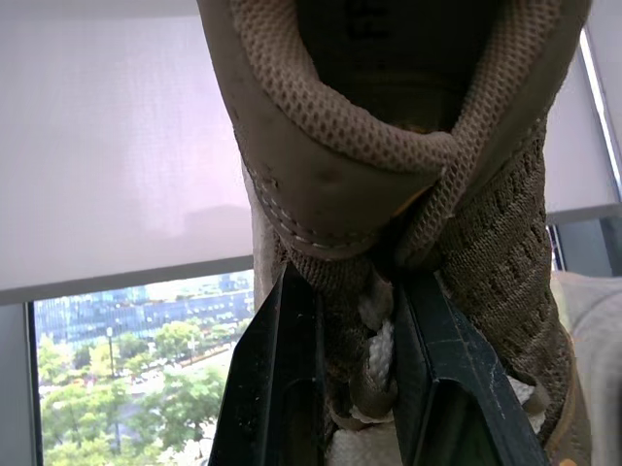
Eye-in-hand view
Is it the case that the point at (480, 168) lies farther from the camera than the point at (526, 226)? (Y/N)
N
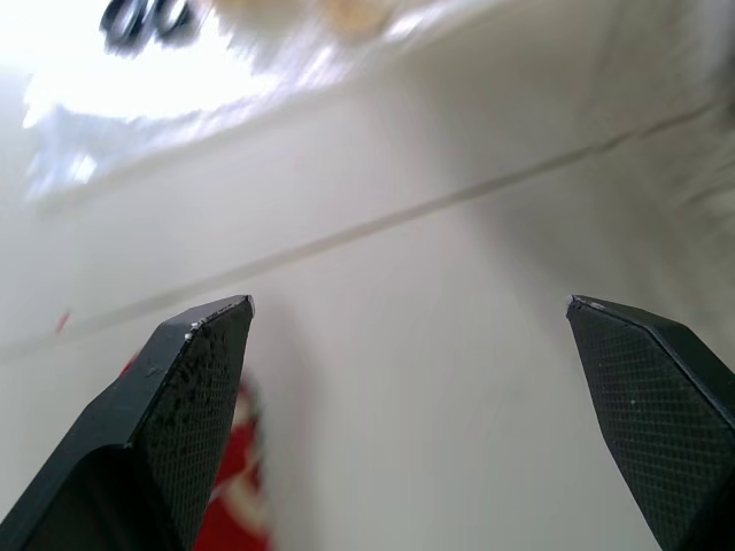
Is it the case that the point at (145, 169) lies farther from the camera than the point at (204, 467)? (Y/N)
Y
